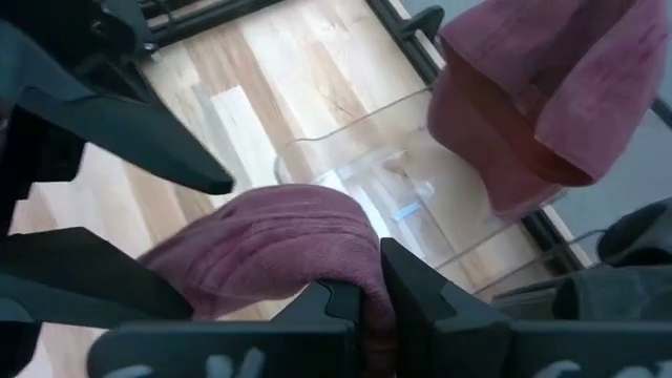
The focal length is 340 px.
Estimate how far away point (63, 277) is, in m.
0.088
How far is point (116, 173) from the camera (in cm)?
41.1
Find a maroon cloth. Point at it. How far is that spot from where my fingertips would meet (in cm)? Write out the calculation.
Where the fingertips would meet: pixel (370, 249), depth ≈ 10.9 cm
Maroon cloth: pixel (551, 77), depth ≈ 31.1 cm
Forward = object depth - fingertip depth = 31.1 - 10.9 = 20.2 cm
Right of the fingertips ≈ 18.7 cm
Down from the fingertips ≈ -12.4 cm
Total distance = sqrt(forward^2 + right^2 + down^2) = sqrt(20.2^2 + 18.7^2 + (-12.4)^2) = 30.2 cm
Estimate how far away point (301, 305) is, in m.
0.063
